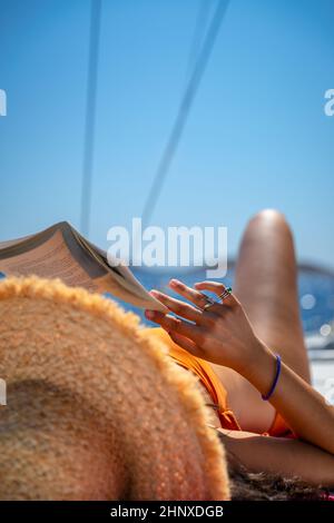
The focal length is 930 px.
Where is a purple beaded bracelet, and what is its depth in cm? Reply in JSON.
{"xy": [275, 378], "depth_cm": 118.5}
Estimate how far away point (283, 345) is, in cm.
158.6
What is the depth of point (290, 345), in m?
1.602
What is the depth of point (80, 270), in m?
1.114
